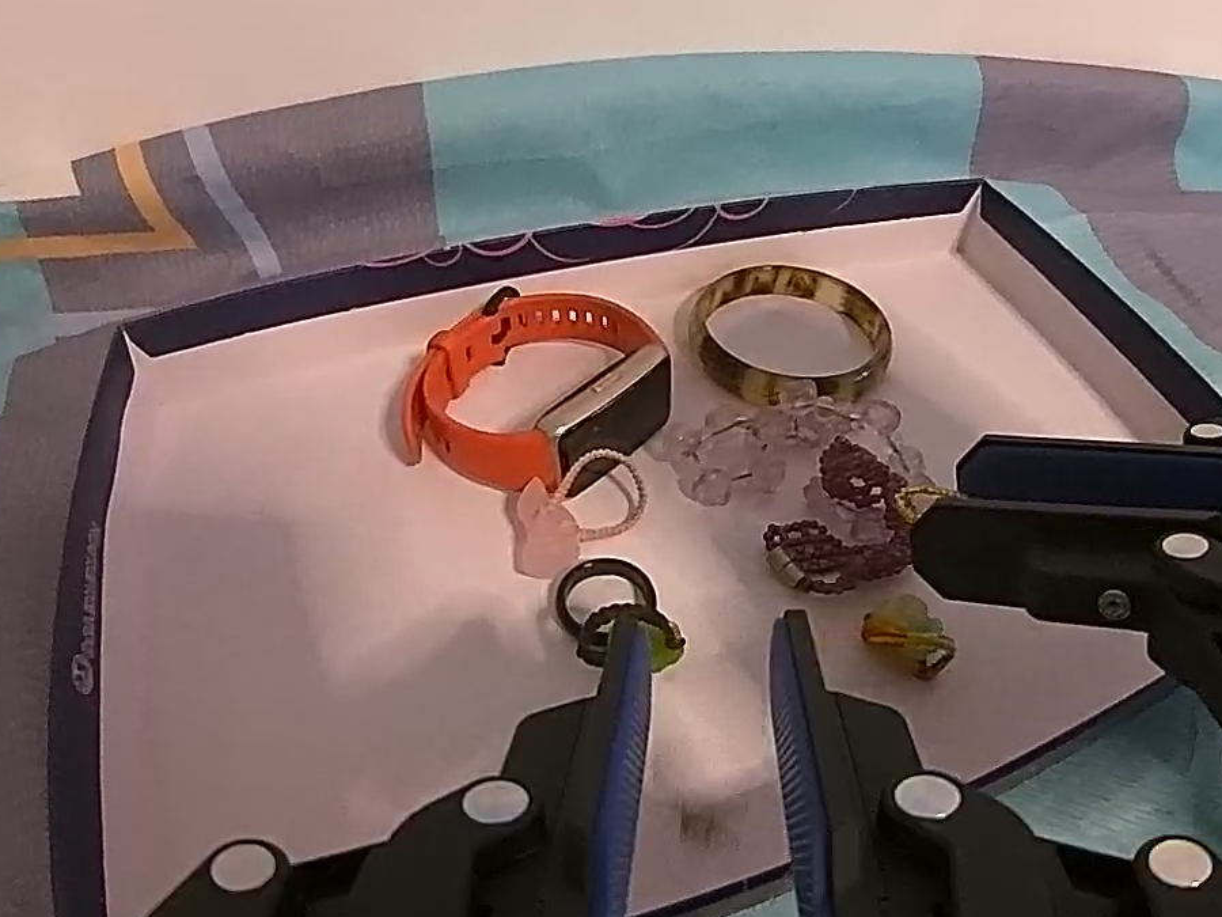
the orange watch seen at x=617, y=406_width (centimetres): 6.8
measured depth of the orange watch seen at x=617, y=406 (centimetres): 20.0
